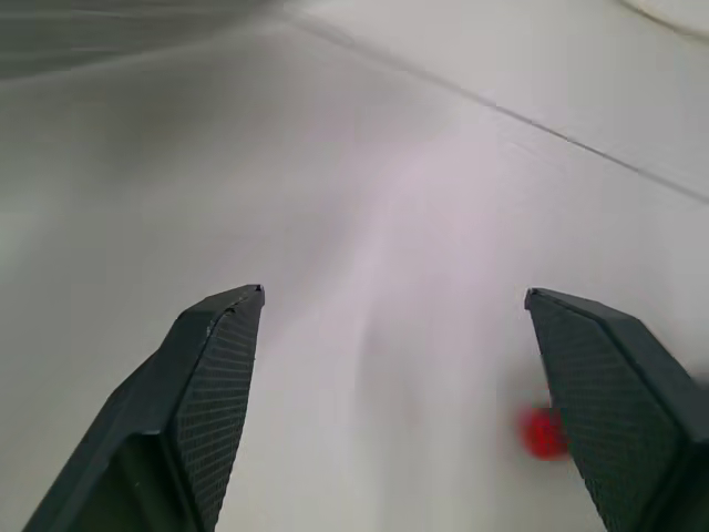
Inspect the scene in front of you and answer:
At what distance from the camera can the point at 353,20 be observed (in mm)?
235

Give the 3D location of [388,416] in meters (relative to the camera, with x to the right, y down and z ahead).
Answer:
(0.014, 0.053, 0.153)

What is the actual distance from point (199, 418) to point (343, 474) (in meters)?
0.089

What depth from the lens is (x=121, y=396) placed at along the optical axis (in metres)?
0.061

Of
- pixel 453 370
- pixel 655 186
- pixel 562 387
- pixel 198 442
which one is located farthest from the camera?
pixel 655 186

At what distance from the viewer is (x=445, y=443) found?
0.495 ft

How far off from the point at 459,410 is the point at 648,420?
10.1cm

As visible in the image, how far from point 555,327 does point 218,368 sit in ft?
0.216

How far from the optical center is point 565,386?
8.4 cm

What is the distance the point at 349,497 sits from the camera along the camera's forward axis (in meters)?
0.135

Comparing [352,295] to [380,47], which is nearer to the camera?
[352,295]

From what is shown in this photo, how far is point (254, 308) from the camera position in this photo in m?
0.094

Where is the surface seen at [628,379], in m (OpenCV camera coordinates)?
(0.041, 0.017, 0.064)

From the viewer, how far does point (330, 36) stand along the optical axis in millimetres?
227

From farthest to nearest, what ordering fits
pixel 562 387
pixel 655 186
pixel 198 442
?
pixel 655 186, pixel 562 387, pixel 198 442

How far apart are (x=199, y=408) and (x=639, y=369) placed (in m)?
0.064

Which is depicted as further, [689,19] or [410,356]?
[689,19]

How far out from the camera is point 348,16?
236mm

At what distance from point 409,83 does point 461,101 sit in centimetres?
2.8

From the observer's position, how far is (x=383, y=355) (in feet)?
0.531

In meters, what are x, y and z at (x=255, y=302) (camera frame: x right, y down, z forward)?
(-0.020, 0.008, 0.094)

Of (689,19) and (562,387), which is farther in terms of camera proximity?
(689,19)

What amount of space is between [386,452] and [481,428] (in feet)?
0.116
